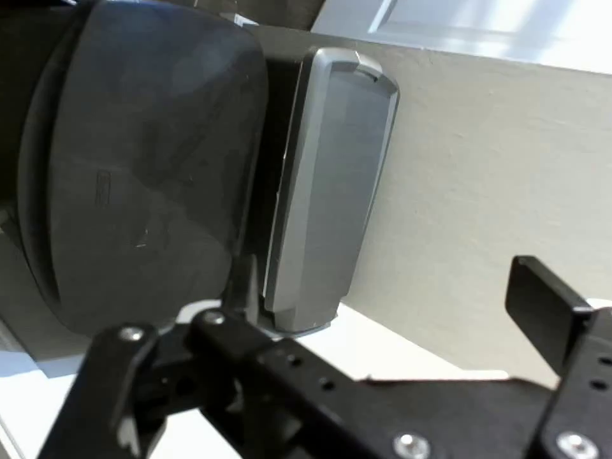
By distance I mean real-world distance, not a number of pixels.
From the spot at (x=397, y=318) to the spot at (x=237, y=217) it is 42.3 cm.
The picture puts the spot at (x=237, y=217) at a depth of 67.5 cm.
Comparing the spot at (x=356, y=204) and the spot at (x=598, y=29), the smaller distance from the camera belongs to the spot at (x=356, y=204).
